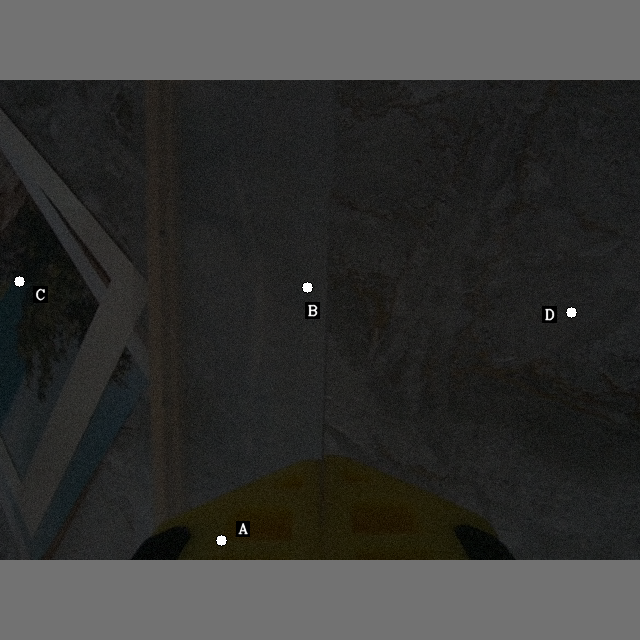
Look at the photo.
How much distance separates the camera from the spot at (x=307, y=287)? 246 mm
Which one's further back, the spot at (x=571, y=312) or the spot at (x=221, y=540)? the spot at (x=571, y=312)
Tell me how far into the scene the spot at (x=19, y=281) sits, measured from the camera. 445 mm
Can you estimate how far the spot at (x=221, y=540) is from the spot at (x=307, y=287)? 192 mm
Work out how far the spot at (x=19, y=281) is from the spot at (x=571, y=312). 502 mm
